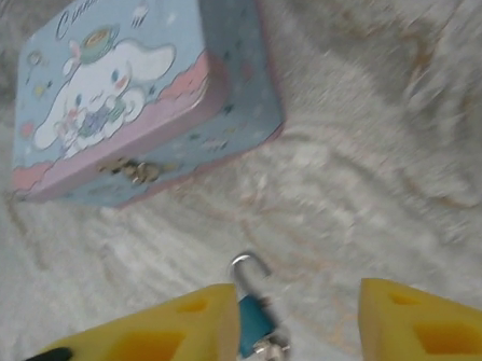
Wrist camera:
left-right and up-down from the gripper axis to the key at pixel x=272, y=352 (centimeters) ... 1.3 to the left and 13.3 down
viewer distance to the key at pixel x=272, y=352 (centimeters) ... 23.0
